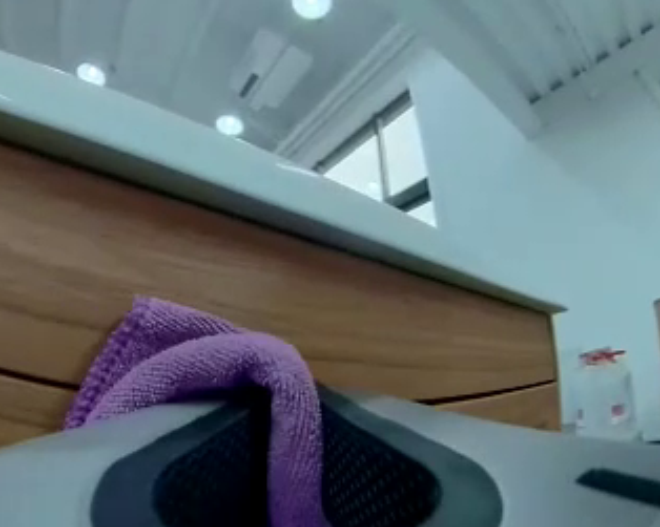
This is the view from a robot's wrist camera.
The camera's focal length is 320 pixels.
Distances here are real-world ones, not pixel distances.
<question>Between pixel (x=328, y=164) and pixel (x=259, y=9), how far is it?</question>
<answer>Around 307.4 centimeters</answer>
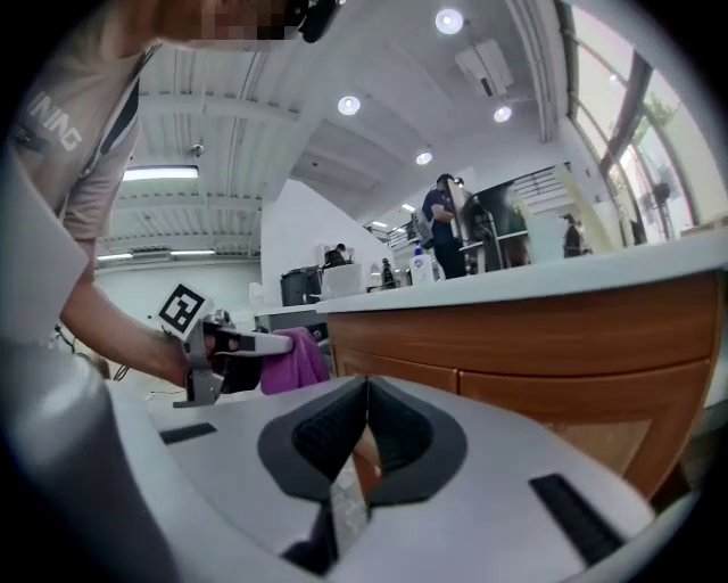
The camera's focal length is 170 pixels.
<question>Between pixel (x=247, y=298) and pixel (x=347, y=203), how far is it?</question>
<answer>Around 619.7 centimeters</answer>
